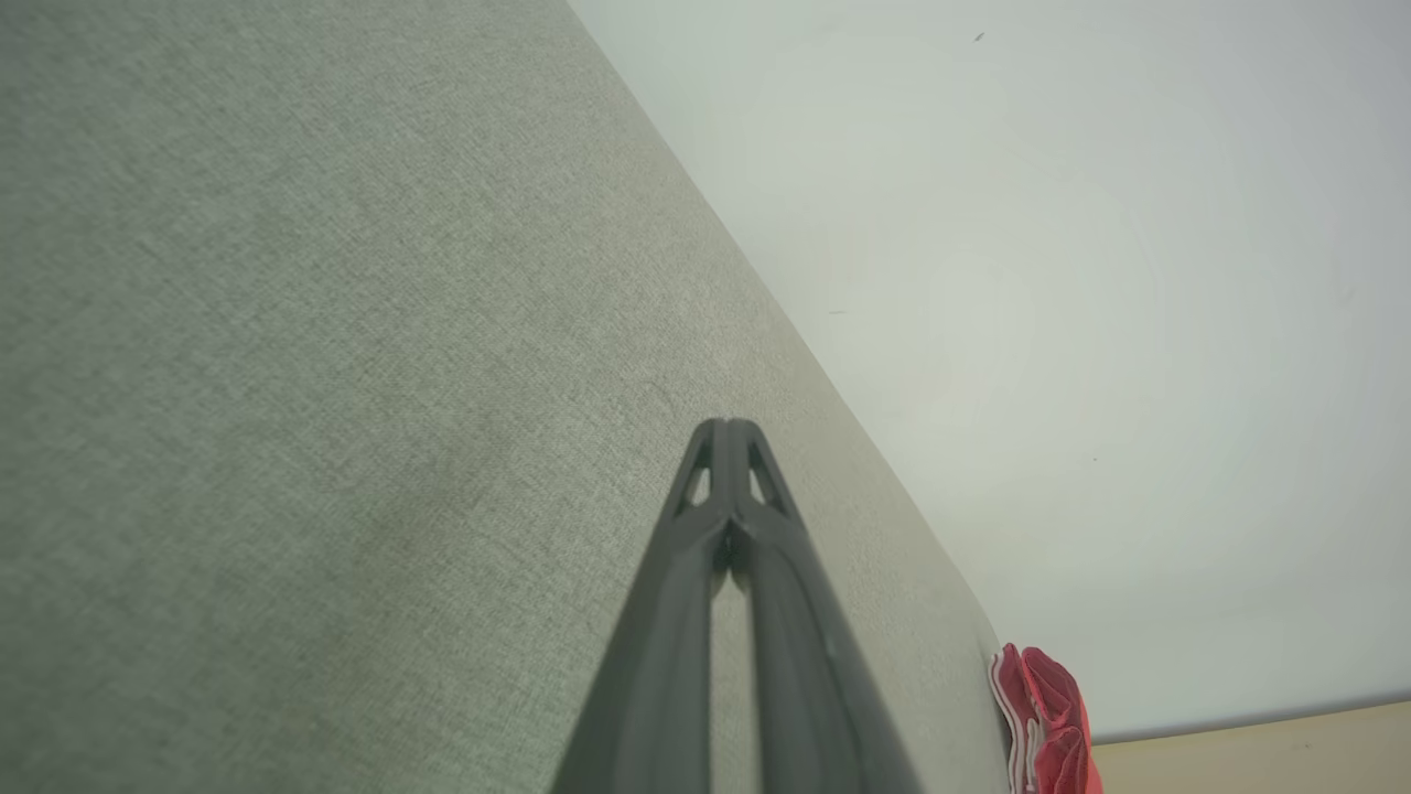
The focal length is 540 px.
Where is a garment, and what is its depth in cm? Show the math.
Location: (1042, 717)
Endpoints: (1009, 727), (1086, 712)
Apparent size = sqrt((1086 - 1009)**2 + (727 - 712)**2) = 78 px
Physical size ~ 6.8 cm
Distance from the camera = focal length * physical size / apparent size = 540 * 6.8 / 78 = 47.1 cm
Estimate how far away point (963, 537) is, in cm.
84.9
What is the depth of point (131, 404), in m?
0.103
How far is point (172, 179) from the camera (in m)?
0.120
